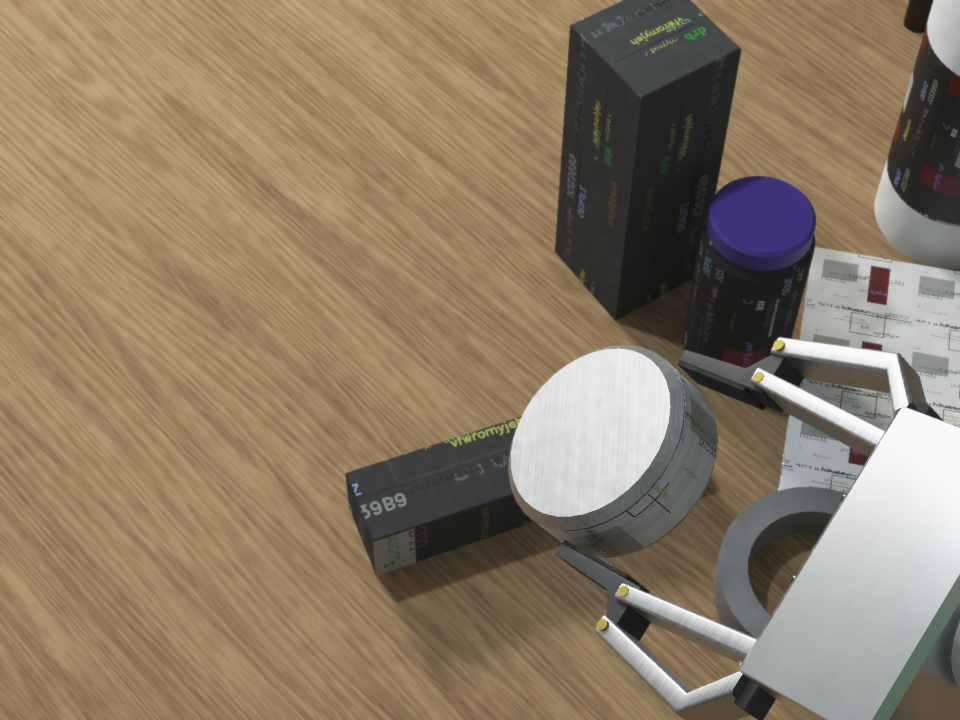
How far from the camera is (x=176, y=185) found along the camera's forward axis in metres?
1.118

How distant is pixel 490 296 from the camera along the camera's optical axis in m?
1.068

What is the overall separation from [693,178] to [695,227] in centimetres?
4.9

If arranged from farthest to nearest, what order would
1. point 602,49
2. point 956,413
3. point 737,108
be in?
1. point 737,108
2. point 956,413
3. point 602,49

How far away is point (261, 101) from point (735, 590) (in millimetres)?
469

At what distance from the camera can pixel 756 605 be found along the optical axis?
92.1 centimetres

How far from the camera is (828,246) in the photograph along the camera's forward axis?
3.585ft

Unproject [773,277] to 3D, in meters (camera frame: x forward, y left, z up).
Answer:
(0.940, -0.158, 0.044)

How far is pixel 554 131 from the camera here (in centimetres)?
114.7

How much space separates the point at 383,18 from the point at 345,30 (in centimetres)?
2.8

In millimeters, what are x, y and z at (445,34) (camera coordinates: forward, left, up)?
(1198, 24, 223)

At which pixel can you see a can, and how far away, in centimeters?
[613,451], 69.7 centimeters

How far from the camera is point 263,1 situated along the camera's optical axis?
3.986 ft

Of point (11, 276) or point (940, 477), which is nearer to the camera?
point (940, 477)

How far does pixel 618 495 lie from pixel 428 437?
1.101ft

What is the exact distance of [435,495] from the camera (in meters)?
0.941

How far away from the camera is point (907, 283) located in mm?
1065

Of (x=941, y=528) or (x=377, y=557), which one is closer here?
(x=941, y=528)
